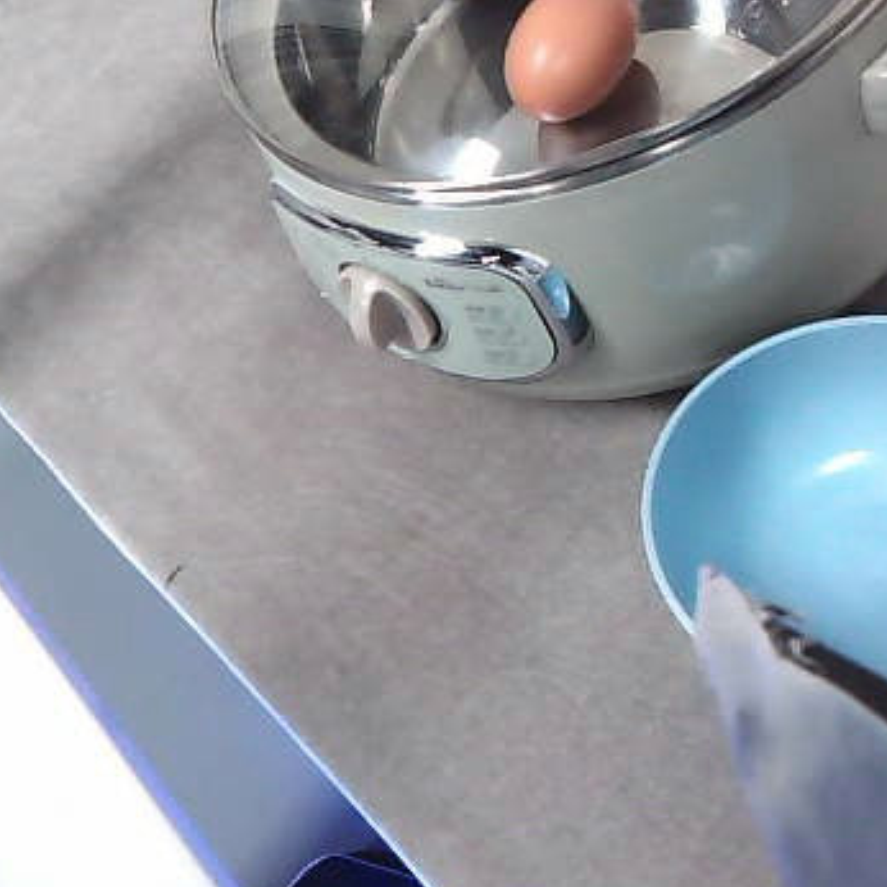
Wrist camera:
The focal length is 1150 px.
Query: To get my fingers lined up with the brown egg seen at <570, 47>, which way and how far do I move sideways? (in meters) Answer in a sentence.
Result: Measured left/right from the fingertips, the brown egg seen at <570, 47> sits 0.088 m to the right.
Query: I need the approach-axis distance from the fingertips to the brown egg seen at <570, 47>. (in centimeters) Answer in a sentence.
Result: The forward offset of the brown egg seen at <570, 47> from the gripper's fingertips along the gripper's axis is 30.6 cm.
